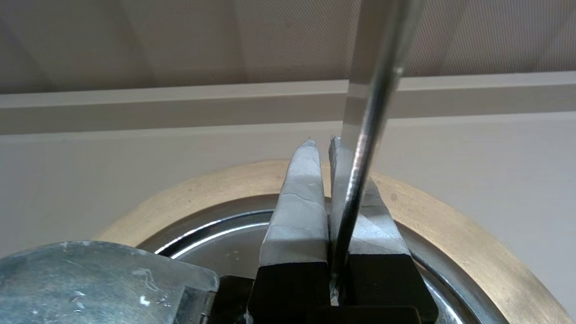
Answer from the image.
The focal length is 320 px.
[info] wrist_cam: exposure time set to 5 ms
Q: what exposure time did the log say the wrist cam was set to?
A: the log says it was set to 5 ms.
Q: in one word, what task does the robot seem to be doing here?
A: gripping
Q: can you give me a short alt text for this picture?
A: a gripper with pale wrapped fingers and a thin upright piece by them, above a shiny round object with a tan rim around it.
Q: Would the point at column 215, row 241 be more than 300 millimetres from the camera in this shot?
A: no
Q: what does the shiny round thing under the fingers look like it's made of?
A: polished metal
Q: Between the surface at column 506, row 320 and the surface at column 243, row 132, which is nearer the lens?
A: Should be the surface at column 506, row 320.
